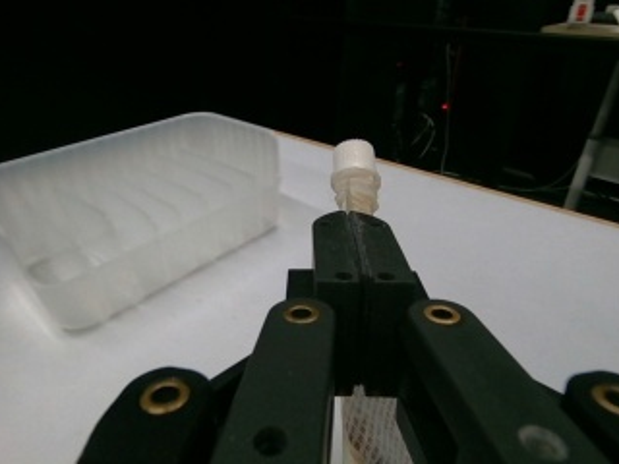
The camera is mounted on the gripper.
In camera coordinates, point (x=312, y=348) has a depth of 6.4 cm.
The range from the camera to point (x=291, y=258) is 37.4 cm.
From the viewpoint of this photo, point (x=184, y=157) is 45.3 cm away.
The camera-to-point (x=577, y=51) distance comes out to 92.1 cm.
